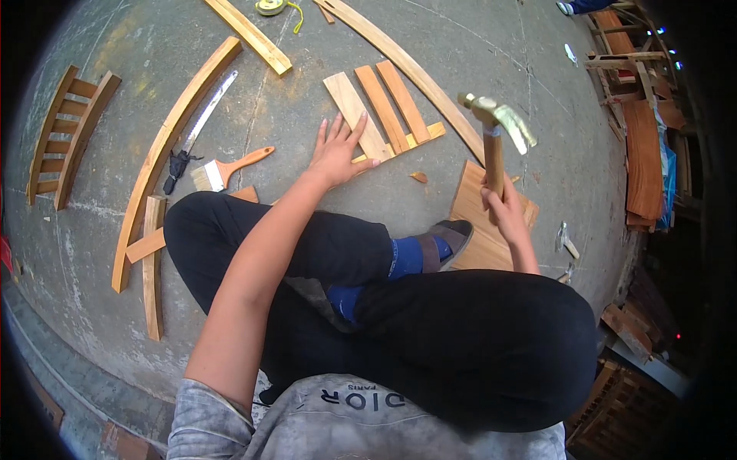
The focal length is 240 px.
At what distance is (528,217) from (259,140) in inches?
31.53

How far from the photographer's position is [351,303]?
427 mm

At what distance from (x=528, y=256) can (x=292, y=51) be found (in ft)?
2.12

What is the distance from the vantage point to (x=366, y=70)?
43.1 cm

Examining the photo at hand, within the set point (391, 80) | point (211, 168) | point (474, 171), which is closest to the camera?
point (211, 168)

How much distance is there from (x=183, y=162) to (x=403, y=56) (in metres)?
0.56

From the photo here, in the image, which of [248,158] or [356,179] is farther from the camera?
[356,179]

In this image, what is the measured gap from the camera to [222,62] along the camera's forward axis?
33.8 centimetres

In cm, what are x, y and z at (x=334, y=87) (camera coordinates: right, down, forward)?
(-5.9, -29.8, 42.4)

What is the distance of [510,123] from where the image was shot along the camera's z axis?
21.9 centimetres

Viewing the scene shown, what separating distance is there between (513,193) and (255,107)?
0.53m

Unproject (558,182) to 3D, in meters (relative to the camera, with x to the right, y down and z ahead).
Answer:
(0.802, -0.200, 0.711)

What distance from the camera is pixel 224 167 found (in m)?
0.41

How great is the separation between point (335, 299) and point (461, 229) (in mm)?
315

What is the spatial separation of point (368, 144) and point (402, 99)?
0.455 feet

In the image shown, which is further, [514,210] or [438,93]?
[438,93]

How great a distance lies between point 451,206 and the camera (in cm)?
57.1

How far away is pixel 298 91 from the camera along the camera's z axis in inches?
16.91

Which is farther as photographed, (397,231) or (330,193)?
(397,231)

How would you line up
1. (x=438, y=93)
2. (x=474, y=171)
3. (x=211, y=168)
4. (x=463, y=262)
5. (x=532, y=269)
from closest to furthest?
(x=532, y=269), (x=211, y=168), (x=438, y=93), (x=474, y=171), (x=463, y=262)

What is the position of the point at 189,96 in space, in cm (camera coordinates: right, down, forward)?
(-35.7, -27.7, 32.5)

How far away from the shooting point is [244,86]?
0.39m

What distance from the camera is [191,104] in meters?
0.34
